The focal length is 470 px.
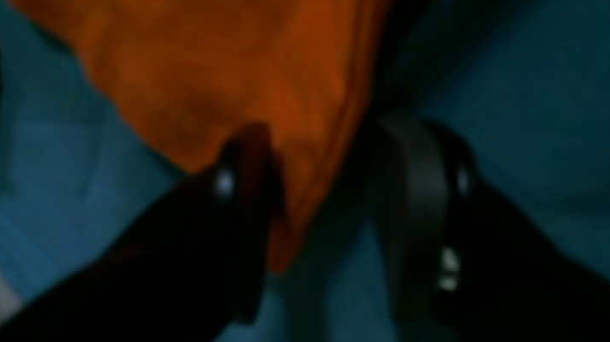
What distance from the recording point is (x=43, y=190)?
23.4 centimetres

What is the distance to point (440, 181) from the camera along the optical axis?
8.2 centimetres

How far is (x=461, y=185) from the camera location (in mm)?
82

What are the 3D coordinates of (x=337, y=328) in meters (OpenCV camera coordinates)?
(0.011, 0.052, 0.150)

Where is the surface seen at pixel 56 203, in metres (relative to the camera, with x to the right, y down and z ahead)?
(-0.116, 0.016, 0.229)

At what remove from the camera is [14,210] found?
262mm

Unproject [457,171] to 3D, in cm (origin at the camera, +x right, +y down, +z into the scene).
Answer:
(2.8, 0.0, 8.3)

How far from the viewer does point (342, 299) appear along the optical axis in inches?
5.71

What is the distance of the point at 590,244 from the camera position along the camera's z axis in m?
0.10

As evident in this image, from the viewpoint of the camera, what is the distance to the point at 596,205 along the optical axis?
0.10 metres

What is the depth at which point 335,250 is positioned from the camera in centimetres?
14.0

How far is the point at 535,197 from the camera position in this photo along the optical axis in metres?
0.10
